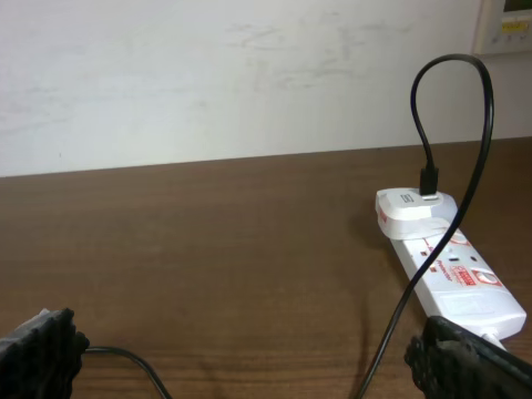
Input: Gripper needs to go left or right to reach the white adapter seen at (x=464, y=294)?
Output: Right
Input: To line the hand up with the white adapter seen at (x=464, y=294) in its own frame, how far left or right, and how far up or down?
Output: Right by 6.6 inches, down by 4.5 inches
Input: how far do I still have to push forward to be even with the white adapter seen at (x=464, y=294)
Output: Approximately 6.1 inches
